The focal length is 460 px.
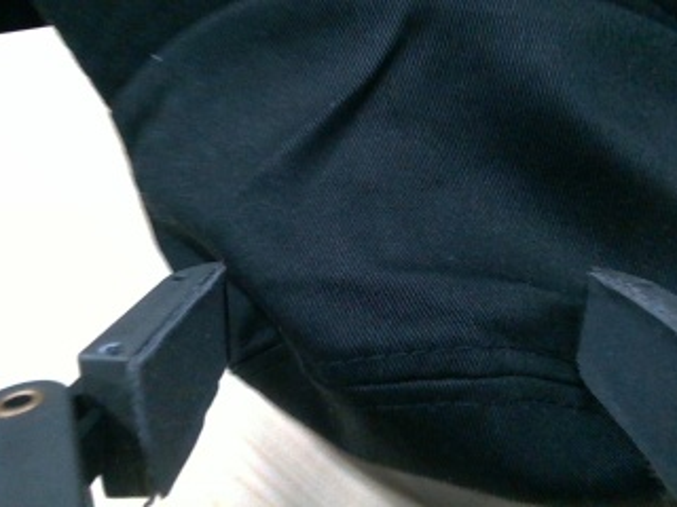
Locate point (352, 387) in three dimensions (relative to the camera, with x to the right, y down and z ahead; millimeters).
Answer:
(3, 28, 94)

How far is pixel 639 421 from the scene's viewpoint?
7.4cm

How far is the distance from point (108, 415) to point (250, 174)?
5.6 centimetres

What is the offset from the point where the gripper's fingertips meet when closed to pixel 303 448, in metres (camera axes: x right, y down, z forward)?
(-0.025, 0.060, 0.044)

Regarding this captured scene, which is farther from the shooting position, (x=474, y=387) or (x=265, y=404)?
(x=265, y=404)

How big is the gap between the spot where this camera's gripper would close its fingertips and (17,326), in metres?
0.173

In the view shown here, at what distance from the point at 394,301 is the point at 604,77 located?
2.84 inches

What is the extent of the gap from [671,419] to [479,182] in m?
0.052

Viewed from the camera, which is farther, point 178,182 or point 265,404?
point 265,404

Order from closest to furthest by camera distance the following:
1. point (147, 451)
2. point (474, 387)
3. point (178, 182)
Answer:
1. point (147, 451)
2. point (474, 387)
3. point (178, 182)

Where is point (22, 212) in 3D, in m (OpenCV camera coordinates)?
(-0.175, -0.023, 0.260)

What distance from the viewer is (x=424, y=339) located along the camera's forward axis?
91mm

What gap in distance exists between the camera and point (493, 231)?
3.65 inches

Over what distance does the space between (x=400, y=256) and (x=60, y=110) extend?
0.372m

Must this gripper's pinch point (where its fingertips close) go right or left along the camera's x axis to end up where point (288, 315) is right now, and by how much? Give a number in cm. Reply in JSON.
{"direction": "left", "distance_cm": 2.4}

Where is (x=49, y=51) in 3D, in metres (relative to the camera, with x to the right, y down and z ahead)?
(-0.291, -0.204, 0.473)

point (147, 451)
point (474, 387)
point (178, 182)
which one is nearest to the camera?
point (147, 451)

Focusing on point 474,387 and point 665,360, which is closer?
point 665,360

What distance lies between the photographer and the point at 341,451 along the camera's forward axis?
6.12 inches

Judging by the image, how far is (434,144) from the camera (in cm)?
9.7

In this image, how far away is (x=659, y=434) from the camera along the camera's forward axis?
0.230ft

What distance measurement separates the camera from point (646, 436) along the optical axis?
0.073 metres

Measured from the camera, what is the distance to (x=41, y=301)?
0.683 ft

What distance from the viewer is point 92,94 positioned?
38.9cm

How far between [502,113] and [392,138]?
0.87 inches

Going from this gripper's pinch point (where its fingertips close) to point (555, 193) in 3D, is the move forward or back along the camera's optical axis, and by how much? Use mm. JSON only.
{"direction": "back", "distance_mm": 20}

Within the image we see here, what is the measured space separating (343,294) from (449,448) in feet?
0.131
